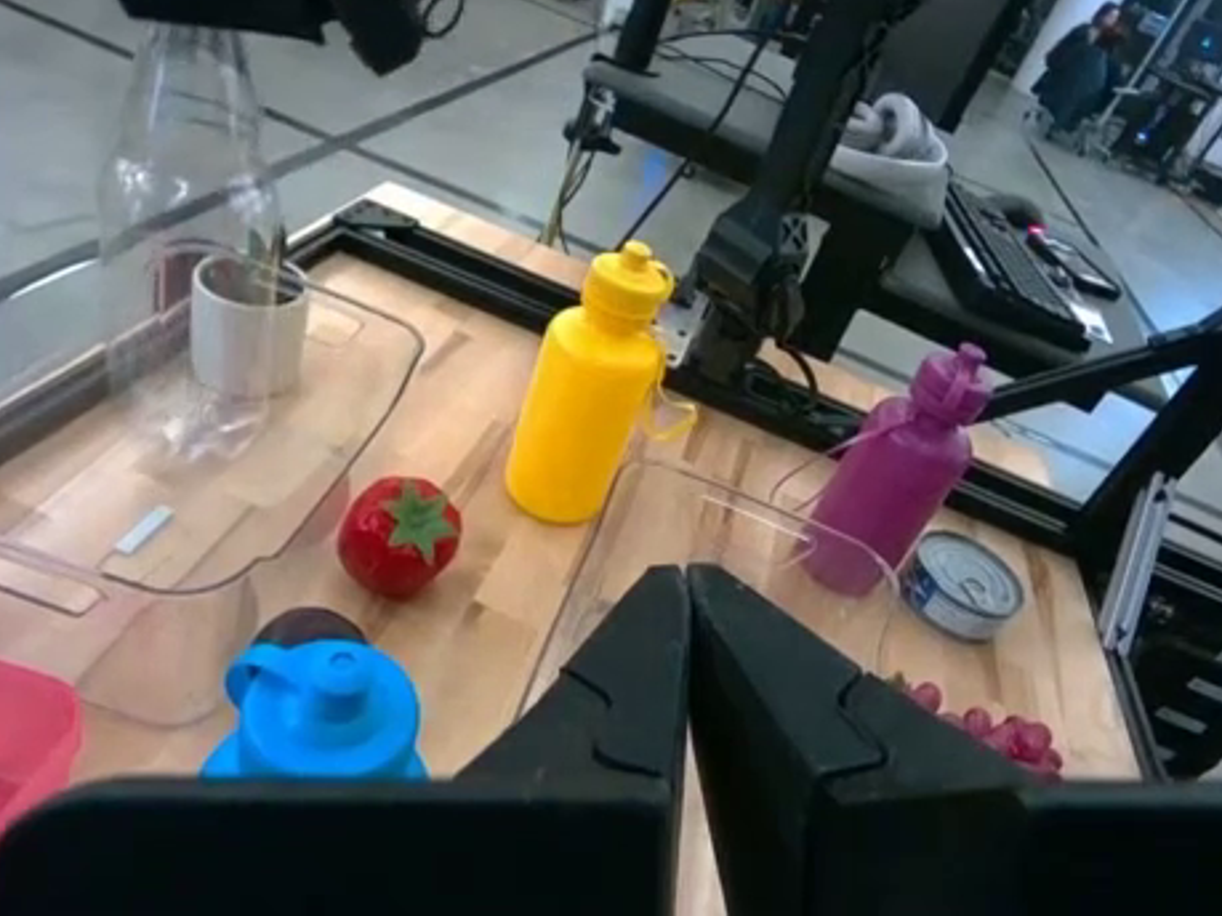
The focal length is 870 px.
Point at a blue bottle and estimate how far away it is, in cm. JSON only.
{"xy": [320, 693], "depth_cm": 22.0}
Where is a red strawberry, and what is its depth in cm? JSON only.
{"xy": [398, 541], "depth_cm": 46.3}
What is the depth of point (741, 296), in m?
0.709
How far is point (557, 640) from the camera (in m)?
0.511
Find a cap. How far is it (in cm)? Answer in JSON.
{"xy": [629, 286], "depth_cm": 50.1}
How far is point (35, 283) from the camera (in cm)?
202.1
